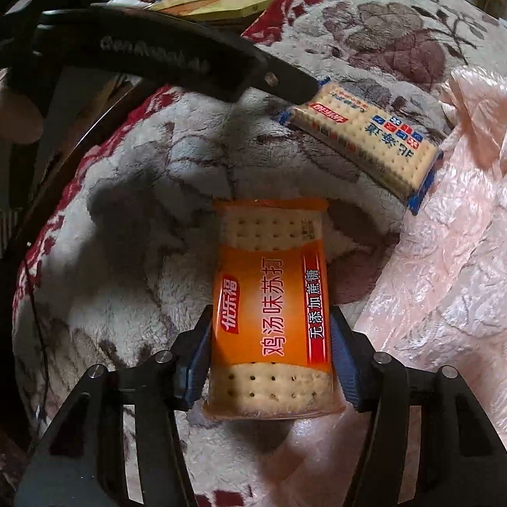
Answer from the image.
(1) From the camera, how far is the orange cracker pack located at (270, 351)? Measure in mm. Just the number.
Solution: 97
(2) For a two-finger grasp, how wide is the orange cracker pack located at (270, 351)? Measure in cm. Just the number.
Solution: 5.1
